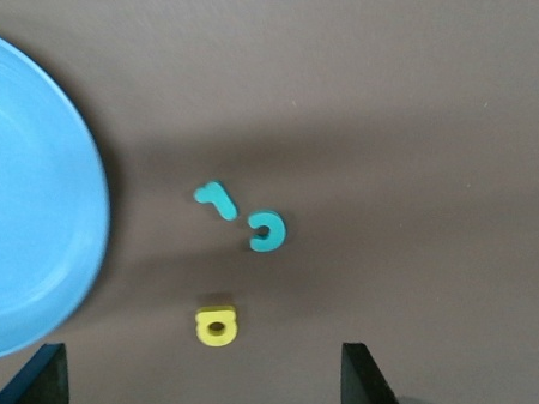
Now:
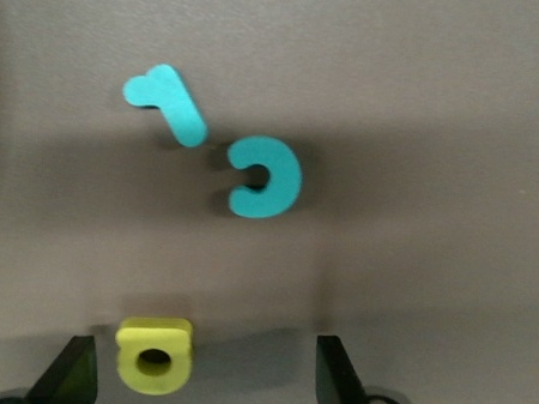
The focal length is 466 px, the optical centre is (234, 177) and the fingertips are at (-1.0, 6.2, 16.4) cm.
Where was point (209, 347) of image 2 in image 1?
[245, 318]
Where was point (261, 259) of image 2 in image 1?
[269, 271]
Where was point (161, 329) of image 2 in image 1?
[219, 311]
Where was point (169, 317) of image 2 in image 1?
[223, 304]
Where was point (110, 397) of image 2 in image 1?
[192, 351]
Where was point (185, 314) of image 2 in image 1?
[231, 302]
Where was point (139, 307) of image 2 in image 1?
[207, 300]
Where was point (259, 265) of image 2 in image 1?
[268, 274]
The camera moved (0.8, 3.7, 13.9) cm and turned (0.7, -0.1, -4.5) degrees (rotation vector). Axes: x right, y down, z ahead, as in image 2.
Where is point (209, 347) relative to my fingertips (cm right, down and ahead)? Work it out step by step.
Match in image 1: (245, 318)
Lens distortion: small
Without the rotation = (245, 318) rotated by (-0.7, 0.1, 4.5) degrees = (234, 325)
Parallax in x = 234 - 209 = 25 px
Pixels from centre = 234 - 234 = 0 px
Depth = (focal length * move right - pixels from centre * move ahead) / parallax = (466 * 0.8 - 0 * 13.9) / 25 = (372.8 - 0) / 25 = 372.8 / 25 = 14.9 cm
Right of the camera = (x - centre x) * depth / focal length = (209 - 234) * 14.9 / 466 = -0.8 cm
Down from the camera = (y - centre y) * depth / focal length = (347 - 177) * 14.9 / 466 = 5.4 cm
From the fingertips = (right, down, depth) - fingertips = (-0.8, 5.4, 14.9) - (-1.0, 6.2, 16.4) = (0.2, -0.8, -1.5) cm
Is that point where the fingertips would close? yes
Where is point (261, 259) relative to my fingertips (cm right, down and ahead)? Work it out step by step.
Match in image 1: (269, 271)
Lens distortion: small
Without the rotation = (269, 271) rotated by (-0.7, 0.1, 4.5) degrees = (262, 279)
Parallax in y = 279 - 259 = 20 px
Pixels from centre = 279 - 177 = 102 px
Depth = (focal length * move down - pixels from centre * move ahead) / parallax = (466 * 3.7 - 102 * 13.9) / 20 = (1724.2 - 1417.8) / 20 = 306.4 / 20 = 15.3 cm
Right of the camera = (x - centre x) * depth / focal length = (261 - 234) * 15.3 / 466 = 0.9 cm
Down from the camera = (y - centre y) * depth / focal length = (259 - 177) * 15.3 / 466 = 2.7 cm
From the fingertips = (right, down, depth) - fingertips = (0.9, 2.7, 15.3) - (-1.0, 6.2, 16.4) = (1.9, -3.5, -1.1) cm
Is that point where the fingertips would close? no
